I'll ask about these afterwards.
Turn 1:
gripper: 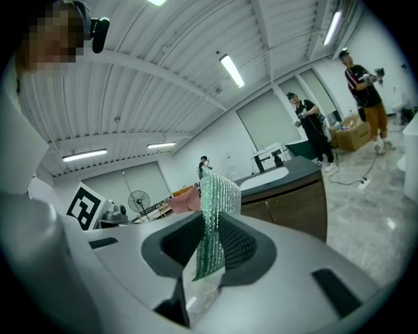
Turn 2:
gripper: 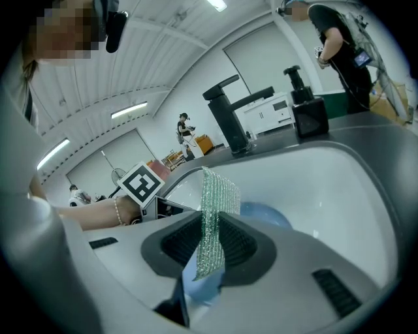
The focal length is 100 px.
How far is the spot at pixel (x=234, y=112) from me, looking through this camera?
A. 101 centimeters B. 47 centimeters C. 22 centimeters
C
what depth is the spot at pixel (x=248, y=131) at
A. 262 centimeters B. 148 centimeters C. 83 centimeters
A
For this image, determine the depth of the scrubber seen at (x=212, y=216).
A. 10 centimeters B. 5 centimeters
A
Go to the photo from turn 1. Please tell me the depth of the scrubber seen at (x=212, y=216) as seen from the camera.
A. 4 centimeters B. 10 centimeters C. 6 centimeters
B
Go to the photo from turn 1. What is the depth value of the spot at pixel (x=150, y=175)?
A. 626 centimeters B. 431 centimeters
B
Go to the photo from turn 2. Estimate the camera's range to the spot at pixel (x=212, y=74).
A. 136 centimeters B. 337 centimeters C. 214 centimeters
C
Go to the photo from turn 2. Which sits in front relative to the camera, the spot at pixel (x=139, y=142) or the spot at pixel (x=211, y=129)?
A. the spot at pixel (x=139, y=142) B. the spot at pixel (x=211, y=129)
B
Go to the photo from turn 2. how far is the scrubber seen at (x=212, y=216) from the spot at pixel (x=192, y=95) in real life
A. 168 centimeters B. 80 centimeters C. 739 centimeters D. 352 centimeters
D
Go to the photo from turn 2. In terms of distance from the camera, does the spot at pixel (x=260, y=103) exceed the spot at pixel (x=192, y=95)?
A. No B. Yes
A
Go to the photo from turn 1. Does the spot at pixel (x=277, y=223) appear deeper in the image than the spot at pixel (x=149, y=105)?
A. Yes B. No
B
